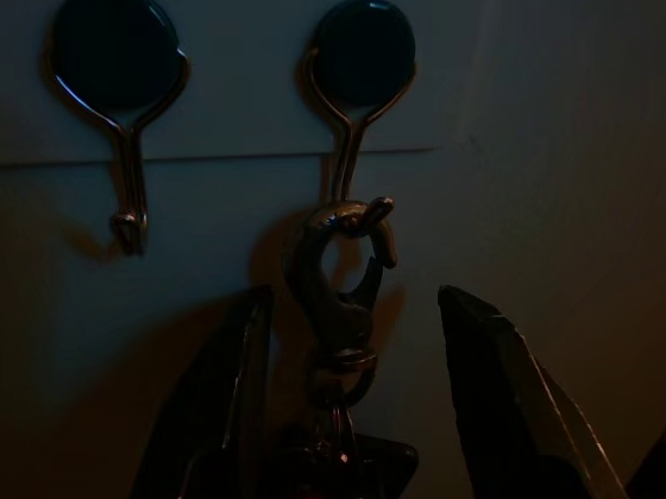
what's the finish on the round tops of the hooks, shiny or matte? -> smooth and slightly shiny
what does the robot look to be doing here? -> It seems to be taking a clasp and whatever hangs below it off a wall hook, or hanging it there.
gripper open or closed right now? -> The gripper is open, with a wide gap between its two fingers.
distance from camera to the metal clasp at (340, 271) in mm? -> 116
